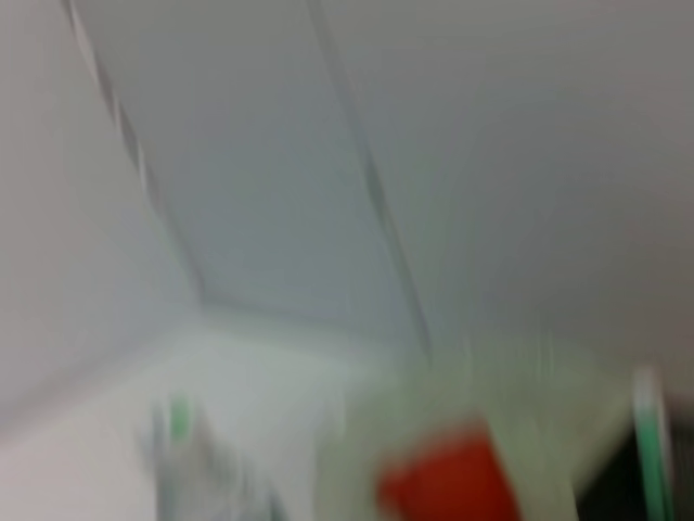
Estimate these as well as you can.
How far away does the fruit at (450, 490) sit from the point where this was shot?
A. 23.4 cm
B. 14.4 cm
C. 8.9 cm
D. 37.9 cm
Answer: D
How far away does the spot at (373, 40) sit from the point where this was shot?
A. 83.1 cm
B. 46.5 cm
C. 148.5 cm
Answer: B
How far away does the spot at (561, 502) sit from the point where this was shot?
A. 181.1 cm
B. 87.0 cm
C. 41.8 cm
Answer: C
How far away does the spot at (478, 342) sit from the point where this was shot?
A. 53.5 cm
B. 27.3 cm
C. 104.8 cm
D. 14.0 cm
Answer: A
